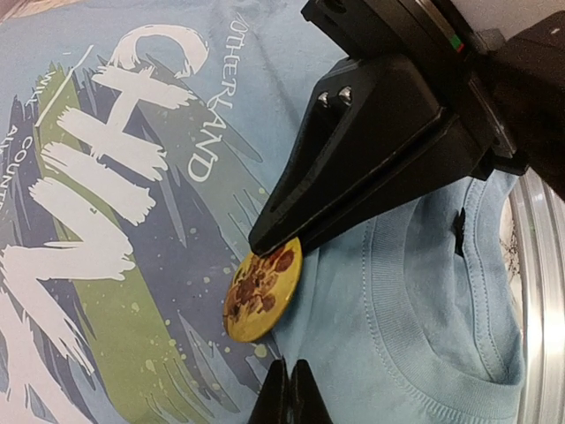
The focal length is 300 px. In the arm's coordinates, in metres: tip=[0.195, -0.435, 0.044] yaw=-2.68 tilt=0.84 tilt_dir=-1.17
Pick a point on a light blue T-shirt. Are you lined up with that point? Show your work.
Light blue T-shirt: at (152, 114)
Spot straight below the gripper: (287, 366)
Gap right in the image ~ -0.087 m
Gap up in the image ~ 0.142 m
Image right, in the arm's axes = (cos(yaw), sin(yaw)) = (cos(-2.68), sin(-2.68)) = (-0.895, -0.445)
Image up, in the arm's axes = (-sin(yaw), cos(yaw)) = (0.445, -0.895)
Move = gap right * image right + gap up * image up = -0.087 * (-0.895, -0.445) + 0.142 * (0.445, -0.895) = (0.141, -0.088) m
New position = tip + move = (0.195, -0.435) + (0.141, -0.088) = (0.336, -0.523) m
Length of the move = sqrt(0.141**2 + (-0.088)**2) = 0.166 m
Lined up (within 0.02 m)? 0.166 >= 0.02, so no
